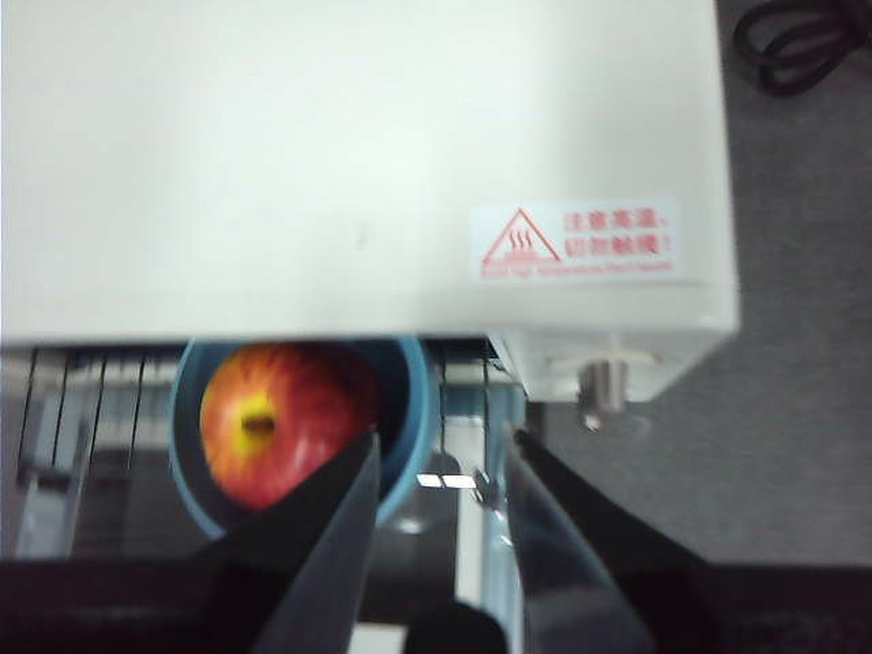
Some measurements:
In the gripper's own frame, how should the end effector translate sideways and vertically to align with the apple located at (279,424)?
0.065 meters to the left; 0.051 meters down
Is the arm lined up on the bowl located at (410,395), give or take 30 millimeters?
no
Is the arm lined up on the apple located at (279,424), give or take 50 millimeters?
no
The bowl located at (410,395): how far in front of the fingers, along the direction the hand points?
0.110 meters
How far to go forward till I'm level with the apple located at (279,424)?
0.096 meters
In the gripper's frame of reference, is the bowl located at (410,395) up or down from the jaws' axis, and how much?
0.047 meters down
